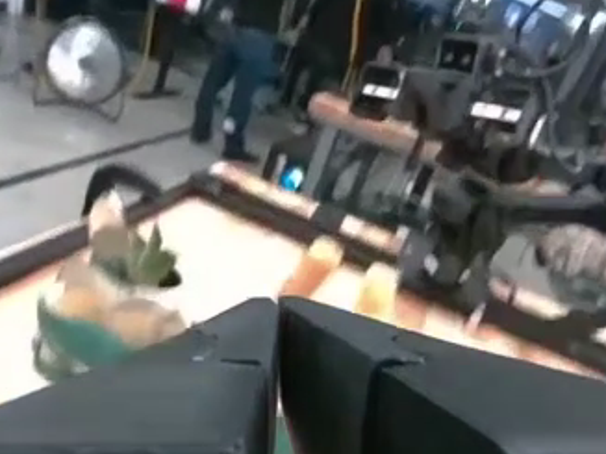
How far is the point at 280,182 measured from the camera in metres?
2.83

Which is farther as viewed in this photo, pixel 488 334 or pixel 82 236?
pixel 488 334

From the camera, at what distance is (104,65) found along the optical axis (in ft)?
13.00

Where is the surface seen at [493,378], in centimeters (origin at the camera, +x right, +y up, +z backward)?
(1.9, -1.5, -6.4)

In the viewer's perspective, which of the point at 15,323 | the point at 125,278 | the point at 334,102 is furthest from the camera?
the point at 334,102

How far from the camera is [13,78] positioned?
413.3cm

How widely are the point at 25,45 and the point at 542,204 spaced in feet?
15.34

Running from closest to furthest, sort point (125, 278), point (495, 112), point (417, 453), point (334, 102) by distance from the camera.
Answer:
1. point (417, 453)
2. point (125, 278)
3. point (495, 112)
4. point (334, 102)

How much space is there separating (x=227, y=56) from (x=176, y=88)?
3.383 ft

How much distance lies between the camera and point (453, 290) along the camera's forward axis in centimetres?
81.6

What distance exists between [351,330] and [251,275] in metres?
0.64

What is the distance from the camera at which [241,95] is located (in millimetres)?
3846

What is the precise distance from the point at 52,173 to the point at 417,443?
3.15 metres

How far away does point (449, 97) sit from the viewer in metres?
0.62

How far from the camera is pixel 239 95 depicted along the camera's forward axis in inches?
151.35

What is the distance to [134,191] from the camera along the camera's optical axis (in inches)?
30.35

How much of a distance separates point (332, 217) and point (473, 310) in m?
0.26

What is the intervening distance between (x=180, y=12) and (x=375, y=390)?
4.76 meters

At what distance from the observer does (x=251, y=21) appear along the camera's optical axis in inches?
142.93

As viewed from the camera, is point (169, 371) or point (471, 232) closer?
point (169, 371)

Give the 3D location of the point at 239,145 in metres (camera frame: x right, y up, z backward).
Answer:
(-0.425, 0.539, -3.961)

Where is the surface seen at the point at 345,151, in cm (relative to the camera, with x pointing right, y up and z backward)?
(15.2, 28.5, -229.7)

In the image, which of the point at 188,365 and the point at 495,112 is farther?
the point at 495,112
